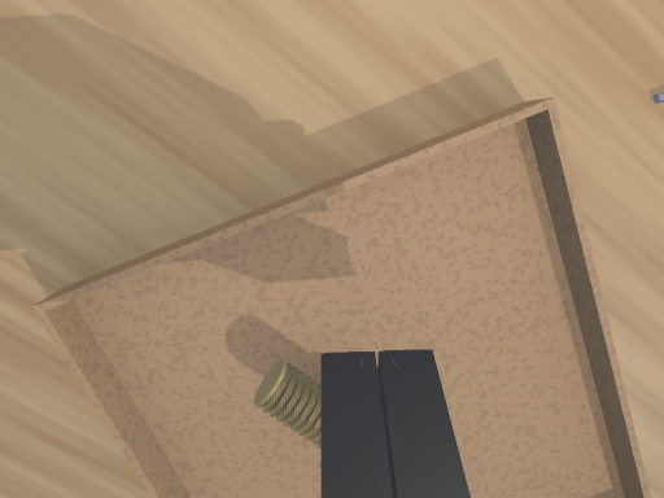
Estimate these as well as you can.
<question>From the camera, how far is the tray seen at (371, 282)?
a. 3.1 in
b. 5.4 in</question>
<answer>b.</answer>
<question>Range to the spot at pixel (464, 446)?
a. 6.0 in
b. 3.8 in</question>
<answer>a.</answer>
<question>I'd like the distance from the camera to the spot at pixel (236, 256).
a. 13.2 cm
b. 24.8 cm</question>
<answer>a.</answer>
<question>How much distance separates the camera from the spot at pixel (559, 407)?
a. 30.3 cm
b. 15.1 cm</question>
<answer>b.</answer>
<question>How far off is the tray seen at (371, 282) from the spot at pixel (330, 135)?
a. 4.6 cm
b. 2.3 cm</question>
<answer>a.</answer>
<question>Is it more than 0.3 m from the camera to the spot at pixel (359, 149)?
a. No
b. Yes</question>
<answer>a.</answer>
